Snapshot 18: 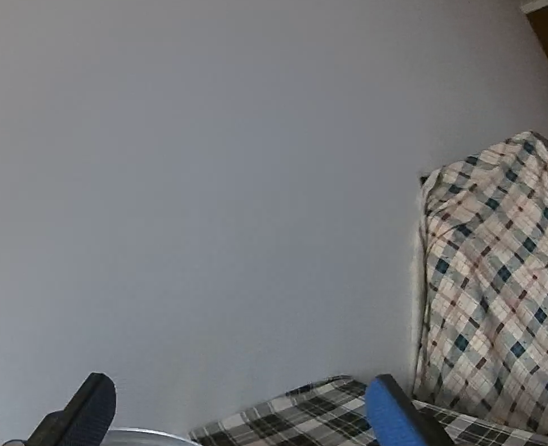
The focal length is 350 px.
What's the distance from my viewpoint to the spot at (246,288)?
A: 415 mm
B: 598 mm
A
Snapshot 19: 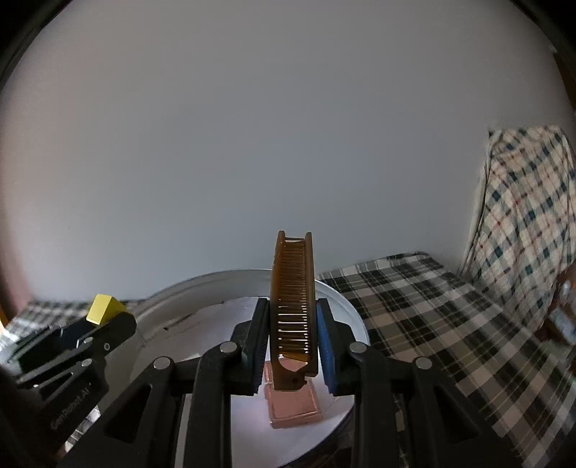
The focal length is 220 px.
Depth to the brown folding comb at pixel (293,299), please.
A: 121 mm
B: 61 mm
A
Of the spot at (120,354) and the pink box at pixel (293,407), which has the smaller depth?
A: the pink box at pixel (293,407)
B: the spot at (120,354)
A
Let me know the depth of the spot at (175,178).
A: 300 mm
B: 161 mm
A
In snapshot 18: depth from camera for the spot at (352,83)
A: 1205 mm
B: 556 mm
B
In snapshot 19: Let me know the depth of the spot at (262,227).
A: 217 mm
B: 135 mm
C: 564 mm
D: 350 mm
D
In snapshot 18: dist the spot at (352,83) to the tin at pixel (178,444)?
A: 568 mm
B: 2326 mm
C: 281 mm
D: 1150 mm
A
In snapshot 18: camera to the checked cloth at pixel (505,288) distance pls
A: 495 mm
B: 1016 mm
A
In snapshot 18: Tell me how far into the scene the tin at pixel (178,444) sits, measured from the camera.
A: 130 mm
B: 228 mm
B
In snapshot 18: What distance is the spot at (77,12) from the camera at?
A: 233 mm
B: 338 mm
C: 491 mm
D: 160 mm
B
